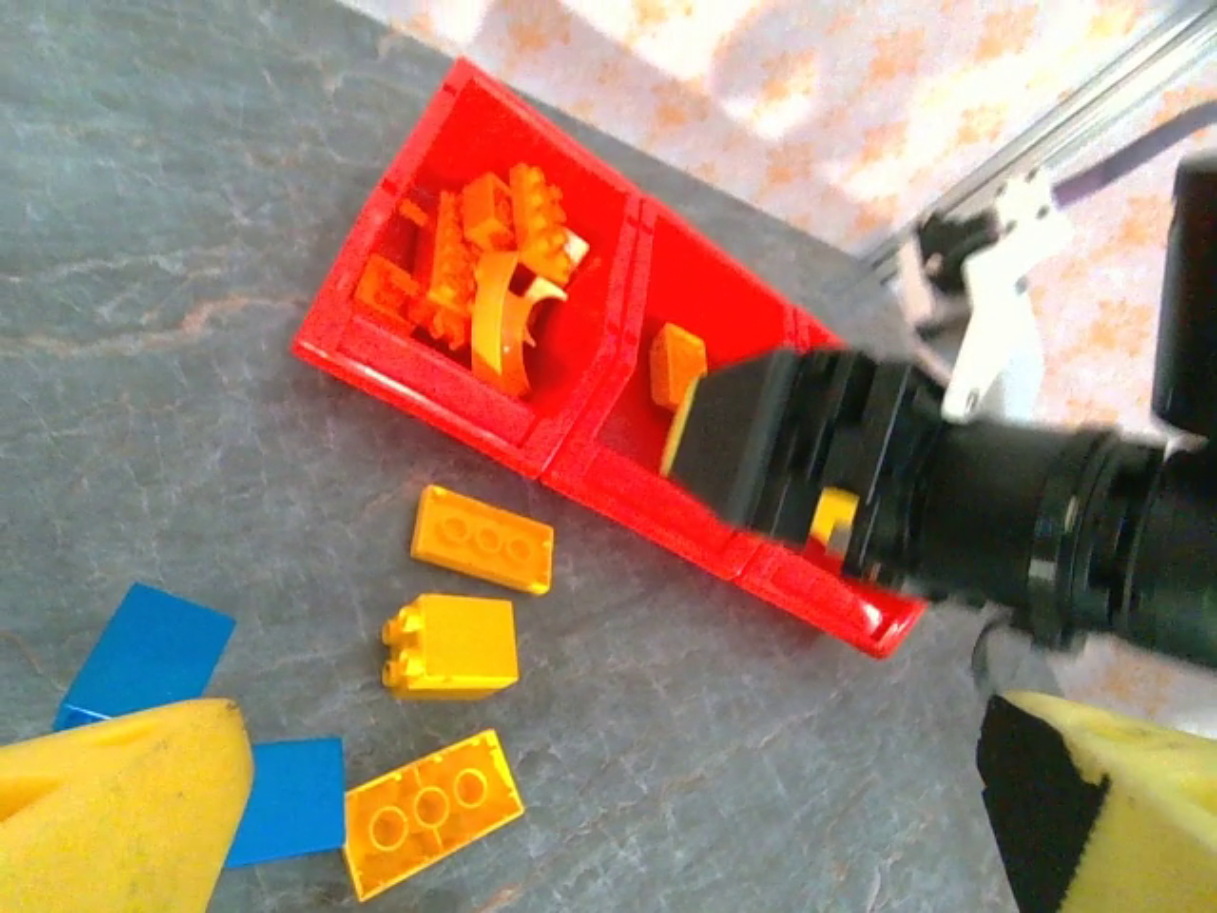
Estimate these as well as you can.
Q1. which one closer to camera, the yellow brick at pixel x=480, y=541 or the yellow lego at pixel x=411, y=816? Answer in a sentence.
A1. Between the yellow brick at pixel x=480, y=541 and the yellow lego at pixel x=411, y=816, the one that comes first in depth is the yellow lego.

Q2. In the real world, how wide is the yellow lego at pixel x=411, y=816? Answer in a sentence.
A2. The breadth of the yellow lego at pixel x=411, y=816 is about 3 cm.

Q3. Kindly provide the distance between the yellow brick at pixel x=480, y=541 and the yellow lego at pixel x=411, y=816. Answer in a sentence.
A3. The straight-line distance between the yellow brick at pixel x=480, y=541 and the yellow lego at pixel x=411, y=816 is 12 cm.

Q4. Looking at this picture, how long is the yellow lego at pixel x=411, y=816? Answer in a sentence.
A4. A ruler laid along the yellow lego at pixel x=411, y=816 would read about 6 cm.

